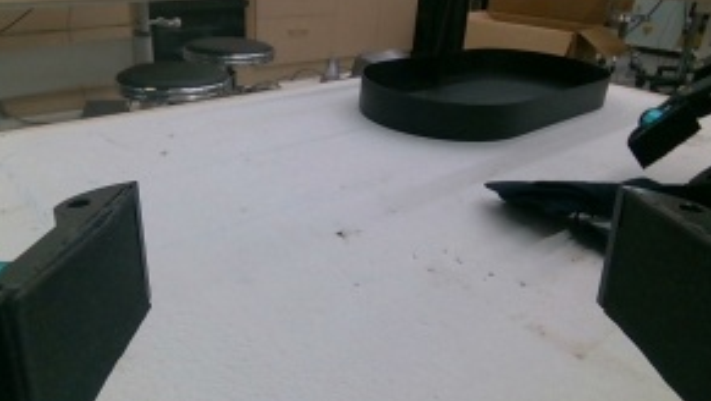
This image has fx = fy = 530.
<question>Can you tell how far point (x=140, y=172) is from the camera? Round it.</question>
<answer>Point (x=140, y=172) sits about 0.32m away.</answer>
<question>Camera-to-point (x=335, y=191) range? Round it.</question>
<answer>Around 0.32m.</answer>
<question>What's the length of the vector from point (x=84, y=77) to point (x=243, y=282)? Round it.</question>
<answer>~1.87m</answer>
<question>Quick one: depth of point (x=84, y=77)? Round it.</question>
<answer>Roughly 1.80m from the viewpoint.</answer>
<question>How far away does point (x=243, y=282) sit from the point where this was shot? Round it.</question>
<answer>Roughly 0.23m from the viewpoint.</answer>
<question>In this picture, how far from the camera is point (x=668, y=28)? Round it.</question>
<answer>Estimated at 3.46m.</answer>
<question>So how far away from us is point (x=47, y=365) in this picture? Round it.</question>
<answer>About 0.06m from the camera.</answer>
<question>What distance is point (x=64, y=72) from the camera at? Round it.</question>
<answer>It's 1.74m away.</answer>
